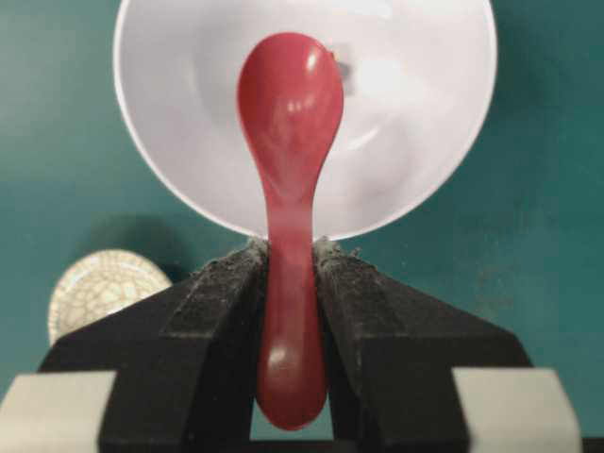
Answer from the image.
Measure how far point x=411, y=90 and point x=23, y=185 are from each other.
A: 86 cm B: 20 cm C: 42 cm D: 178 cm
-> B: 20 cm
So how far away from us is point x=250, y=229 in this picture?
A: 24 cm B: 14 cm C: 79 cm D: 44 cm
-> A: 24 cm
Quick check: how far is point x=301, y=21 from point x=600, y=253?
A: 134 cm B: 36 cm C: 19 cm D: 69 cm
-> C: 19 cm
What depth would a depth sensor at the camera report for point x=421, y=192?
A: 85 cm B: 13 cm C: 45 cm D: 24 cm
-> D: 24 cm
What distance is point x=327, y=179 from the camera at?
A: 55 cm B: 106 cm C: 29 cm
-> C: 29 cm
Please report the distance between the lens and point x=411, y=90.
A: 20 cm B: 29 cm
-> B: 29 cm
